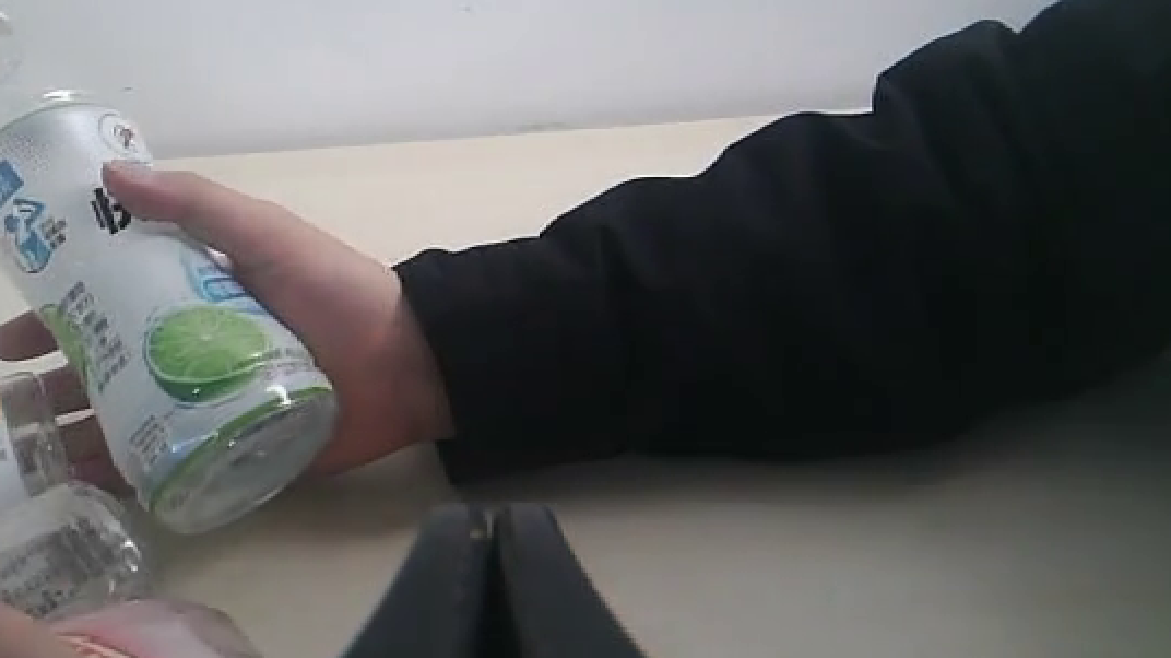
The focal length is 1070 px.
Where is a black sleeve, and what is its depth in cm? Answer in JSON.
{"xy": [877, 278], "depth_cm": 34.2}
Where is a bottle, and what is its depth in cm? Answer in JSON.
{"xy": [213, 403], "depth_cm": 28.3}
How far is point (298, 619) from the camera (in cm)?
36.1
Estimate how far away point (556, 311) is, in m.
0.342
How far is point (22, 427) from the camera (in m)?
0.324
